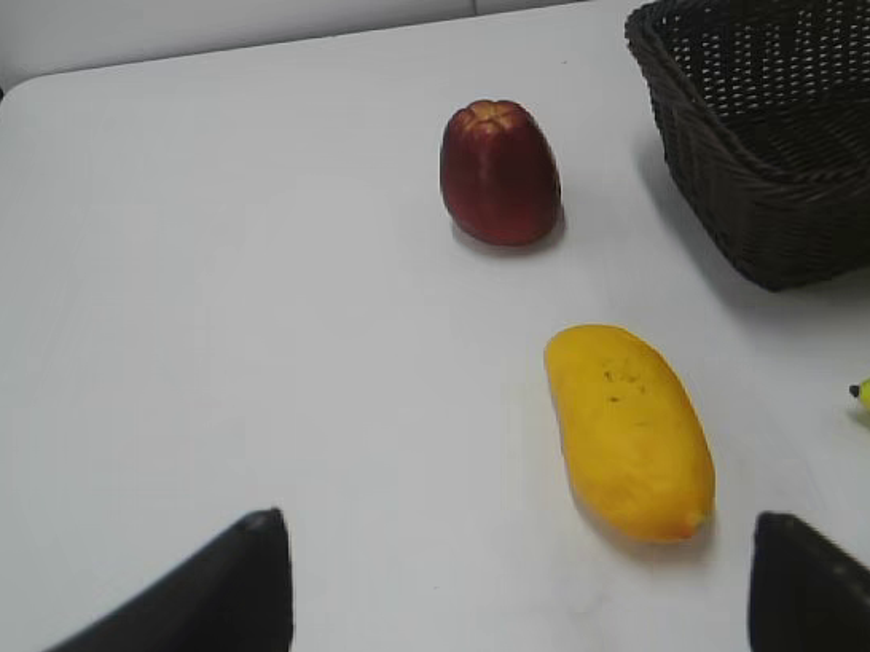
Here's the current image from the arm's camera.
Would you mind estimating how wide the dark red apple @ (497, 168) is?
Approximately 7.0 cm.
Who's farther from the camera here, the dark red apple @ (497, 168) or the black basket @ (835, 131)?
My answer is the black basket.
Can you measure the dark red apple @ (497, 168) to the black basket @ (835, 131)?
Looks like 25.0 cm.
